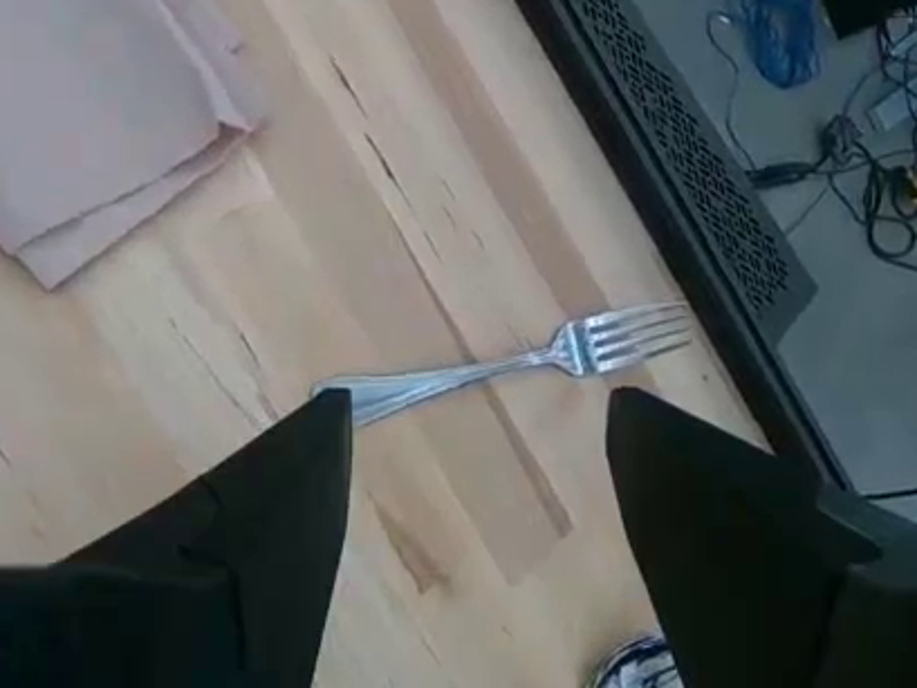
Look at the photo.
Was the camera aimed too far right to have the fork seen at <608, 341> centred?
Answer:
no
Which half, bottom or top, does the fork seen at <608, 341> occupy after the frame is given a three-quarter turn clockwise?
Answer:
top
